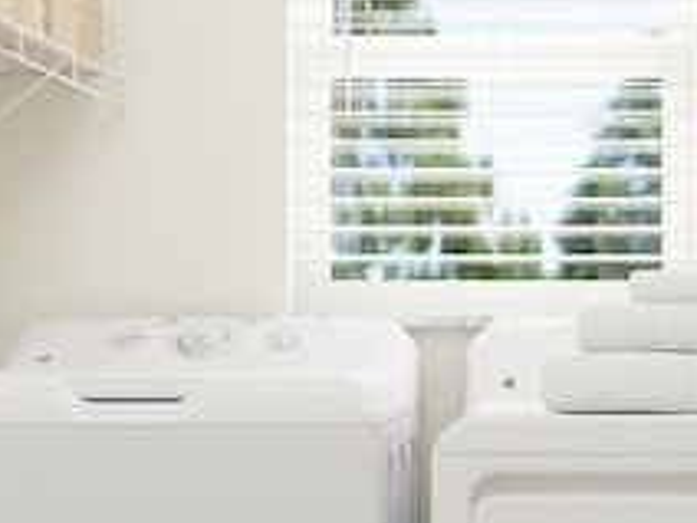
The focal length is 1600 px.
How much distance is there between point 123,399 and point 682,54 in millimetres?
1154

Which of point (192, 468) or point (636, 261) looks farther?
point (636, 261)

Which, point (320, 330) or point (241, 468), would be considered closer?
point (241, 468)

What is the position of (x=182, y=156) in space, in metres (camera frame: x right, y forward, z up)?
(-0.28, 2.85, 0.18)

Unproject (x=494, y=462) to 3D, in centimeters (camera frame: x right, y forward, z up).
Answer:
(19, 210, -26)

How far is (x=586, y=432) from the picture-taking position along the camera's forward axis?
209cm

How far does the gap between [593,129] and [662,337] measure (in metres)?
0.72

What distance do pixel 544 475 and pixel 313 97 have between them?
3.36 feet

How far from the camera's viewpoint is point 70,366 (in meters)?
2.73

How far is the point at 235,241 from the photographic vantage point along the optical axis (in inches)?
111

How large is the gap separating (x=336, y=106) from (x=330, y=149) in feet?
0.26

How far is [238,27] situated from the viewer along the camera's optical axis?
2843 mm

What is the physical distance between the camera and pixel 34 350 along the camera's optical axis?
276cm

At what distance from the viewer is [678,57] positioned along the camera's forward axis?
282cm

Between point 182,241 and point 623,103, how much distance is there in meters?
0.81

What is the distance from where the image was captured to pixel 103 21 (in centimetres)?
287

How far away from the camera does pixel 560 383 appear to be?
2.17 m

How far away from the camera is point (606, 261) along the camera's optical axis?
2813mm

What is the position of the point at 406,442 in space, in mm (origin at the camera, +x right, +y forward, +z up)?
(90, 2503, -282)

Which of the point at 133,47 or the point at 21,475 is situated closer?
the point at 21,475

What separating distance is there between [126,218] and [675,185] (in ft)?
3.14
